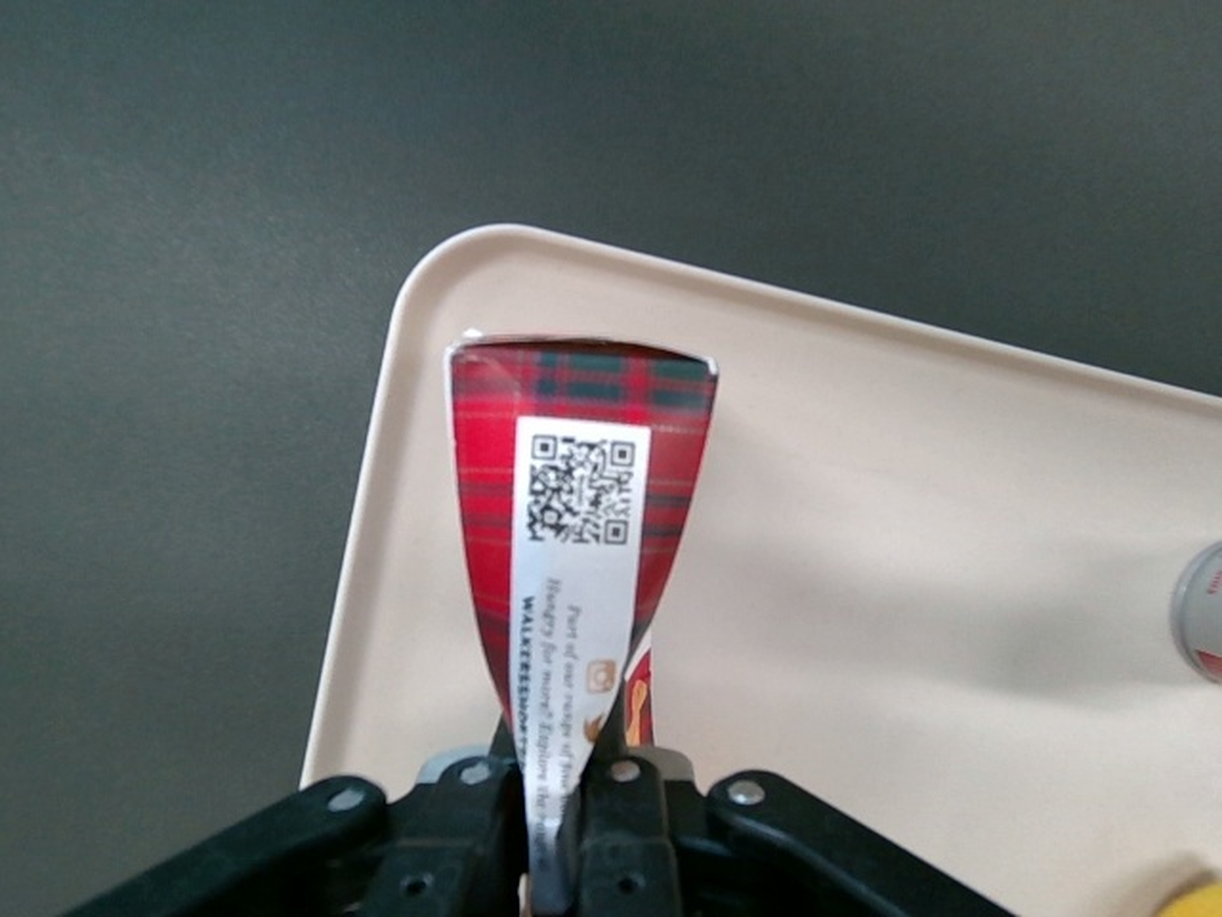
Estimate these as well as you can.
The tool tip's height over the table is 7.6 cm.
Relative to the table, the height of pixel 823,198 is 0.0 cm.
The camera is 23.7 cm above the table.
